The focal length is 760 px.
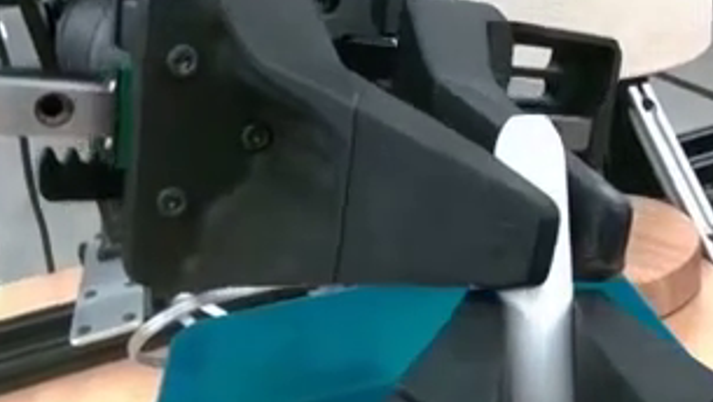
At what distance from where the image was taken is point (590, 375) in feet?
0.275

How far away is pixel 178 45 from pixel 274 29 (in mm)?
15

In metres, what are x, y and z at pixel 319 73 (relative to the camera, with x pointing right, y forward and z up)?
(-0.005, 0.119, 0.020)

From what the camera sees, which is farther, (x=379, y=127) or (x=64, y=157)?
(x=64, y=157)

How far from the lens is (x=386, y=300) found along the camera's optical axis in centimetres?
44.9

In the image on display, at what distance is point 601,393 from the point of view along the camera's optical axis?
3.12 inches

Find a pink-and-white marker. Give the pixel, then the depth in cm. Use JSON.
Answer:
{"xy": [534, 347], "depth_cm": 9.4}

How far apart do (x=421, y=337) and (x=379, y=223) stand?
355 mm

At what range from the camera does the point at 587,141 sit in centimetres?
20.7

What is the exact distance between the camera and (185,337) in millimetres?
435

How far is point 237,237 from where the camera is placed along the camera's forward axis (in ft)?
0.417

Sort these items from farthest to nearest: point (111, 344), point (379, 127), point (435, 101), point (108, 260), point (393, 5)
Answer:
point (108, 260) > point (111, 344) > point (393, 5) > point (435, 101) > point (379, 127)

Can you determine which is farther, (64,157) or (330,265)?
(64,157)

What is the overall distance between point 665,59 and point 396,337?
0.742 feet

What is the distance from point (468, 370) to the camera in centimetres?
7.9

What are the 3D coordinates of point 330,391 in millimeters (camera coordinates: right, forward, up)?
(-14, 465, -115)

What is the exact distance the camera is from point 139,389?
0.518 m
